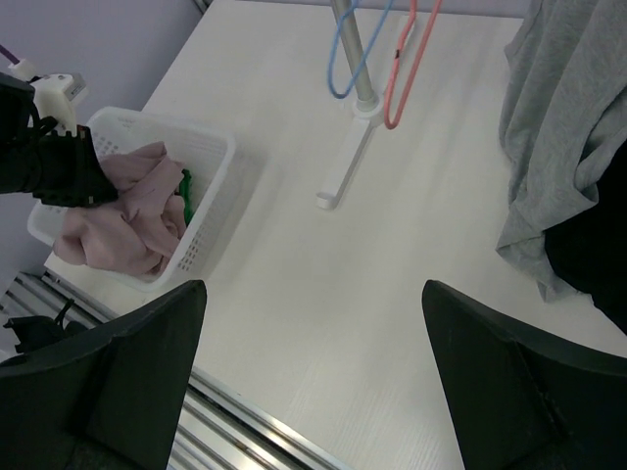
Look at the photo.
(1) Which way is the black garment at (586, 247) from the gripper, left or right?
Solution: right
